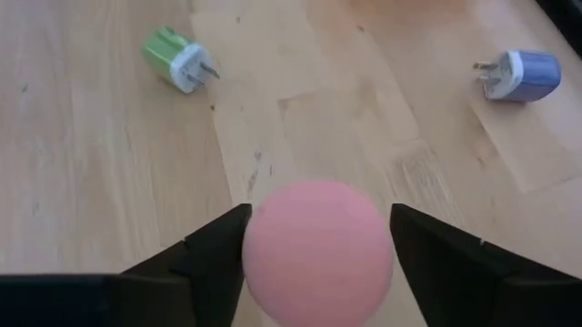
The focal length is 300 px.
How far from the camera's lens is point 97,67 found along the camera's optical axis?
0.22m

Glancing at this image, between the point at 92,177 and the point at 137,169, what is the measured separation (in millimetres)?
28

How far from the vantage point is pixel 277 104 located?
21.2 centimetres

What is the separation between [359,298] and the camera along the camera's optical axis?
8.5cm

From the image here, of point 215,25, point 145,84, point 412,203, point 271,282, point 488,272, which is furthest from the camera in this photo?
point 215,25

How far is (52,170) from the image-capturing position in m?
0.19

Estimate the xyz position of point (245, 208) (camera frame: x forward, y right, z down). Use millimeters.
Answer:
(101, -16, 14)

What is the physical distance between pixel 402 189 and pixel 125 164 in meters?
0.18

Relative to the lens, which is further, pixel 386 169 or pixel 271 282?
pixel 386 169

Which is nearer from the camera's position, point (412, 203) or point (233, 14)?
point (412, 203)

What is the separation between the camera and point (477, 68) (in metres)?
0.23

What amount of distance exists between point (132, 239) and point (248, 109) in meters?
0.11

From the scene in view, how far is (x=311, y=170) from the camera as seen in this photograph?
0.20 m

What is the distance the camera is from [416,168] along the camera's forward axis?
0.655 ft

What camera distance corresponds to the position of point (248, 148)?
0.653 feet

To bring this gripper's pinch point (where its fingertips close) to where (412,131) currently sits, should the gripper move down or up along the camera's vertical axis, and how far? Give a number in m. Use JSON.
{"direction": "up", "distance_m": 0.044}

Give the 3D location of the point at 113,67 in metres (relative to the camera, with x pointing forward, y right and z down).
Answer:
(0.216, -0.132, -0.073)

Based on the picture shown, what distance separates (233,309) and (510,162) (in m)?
0.21

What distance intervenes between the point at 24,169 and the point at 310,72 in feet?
0.66

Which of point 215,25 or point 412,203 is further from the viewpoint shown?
point 215,25

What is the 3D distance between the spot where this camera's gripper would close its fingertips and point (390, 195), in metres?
0.10

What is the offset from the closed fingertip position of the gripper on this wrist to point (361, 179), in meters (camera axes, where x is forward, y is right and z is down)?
(0.086, 0.035, -0.010)

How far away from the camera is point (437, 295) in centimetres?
7.8

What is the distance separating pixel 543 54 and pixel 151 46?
26.4cm

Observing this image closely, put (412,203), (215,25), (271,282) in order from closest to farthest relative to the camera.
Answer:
(271,282) → (412,203) → (215,25)

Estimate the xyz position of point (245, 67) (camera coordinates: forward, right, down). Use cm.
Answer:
(22.1, -3.5, -7.4)

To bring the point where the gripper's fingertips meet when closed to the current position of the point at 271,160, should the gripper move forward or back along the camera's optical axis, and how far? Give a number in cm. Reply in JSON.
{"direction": "forward", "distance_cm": 8.8}
